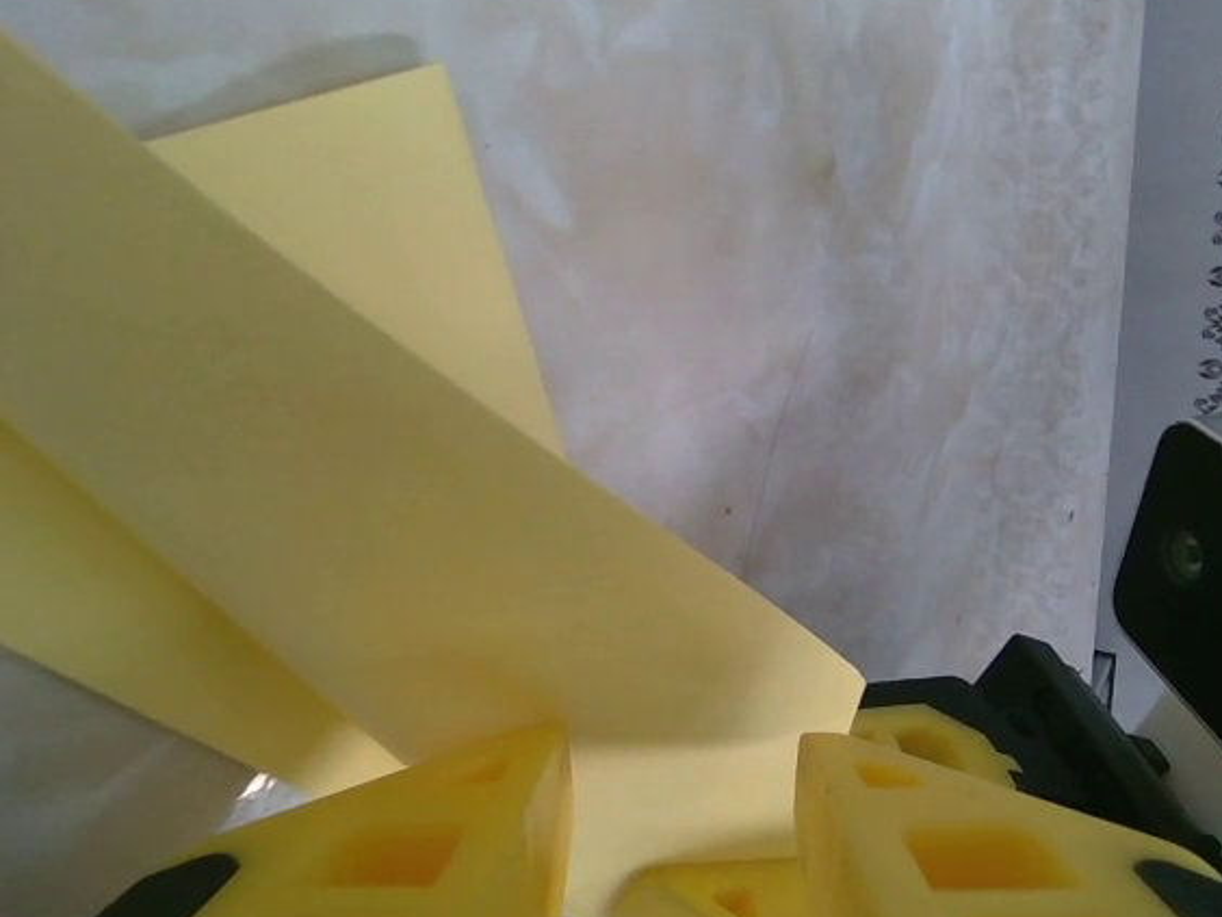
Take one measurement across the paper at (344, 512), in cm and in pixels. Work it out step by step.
Real size ~ 3.0 cm
Edges: (256, 633), (443, 378)
Apparent size = sqrt((443 - 256)**2 + (633 - 378)**2) = 316 px
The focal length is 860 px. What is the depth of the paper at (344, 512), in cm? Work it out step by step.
Distance = focal length * real size / apparent size = 860 * 3.0 / 316 = 8.2 cm
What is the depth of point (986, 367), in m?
0.29
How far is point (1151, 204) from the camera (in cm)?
53.1
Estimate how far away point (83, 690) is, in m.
0.08
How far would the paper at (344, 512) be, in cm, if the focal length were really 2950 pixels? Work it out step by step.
Distance = focal length * real size / apparent size = 2950 * 3.0 / 316 = 28.0 cm
